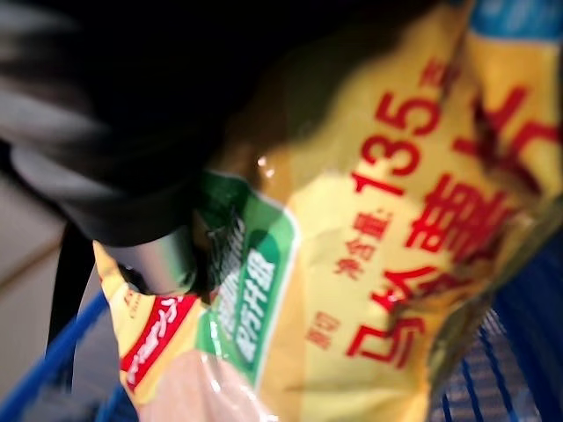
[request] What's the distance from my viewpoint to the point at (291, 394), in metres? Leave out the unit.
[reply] 0.063
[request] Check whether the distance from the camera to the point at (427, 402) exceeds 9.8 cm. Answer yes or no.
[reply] no
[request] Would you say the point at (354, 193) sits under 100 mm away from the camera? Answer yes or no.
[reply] yes
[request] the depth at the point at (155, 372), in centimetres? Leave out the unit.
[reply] 9.3
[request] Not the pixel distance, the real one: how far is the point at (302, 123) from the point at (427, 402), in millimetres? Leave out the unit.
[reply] 67
